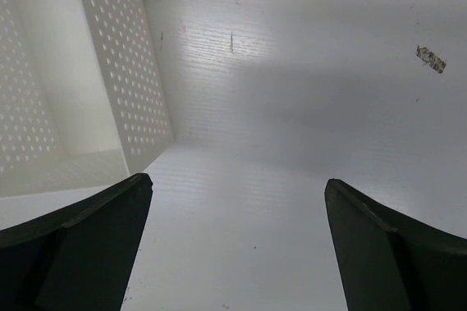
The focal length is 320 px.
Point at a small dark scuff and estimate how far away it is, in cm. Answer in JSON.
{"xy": [428, 57], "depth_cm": 27.7}
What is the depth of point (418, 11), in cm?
26.7
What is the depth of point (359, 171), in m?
0.313
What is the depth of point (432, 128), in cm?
29.5
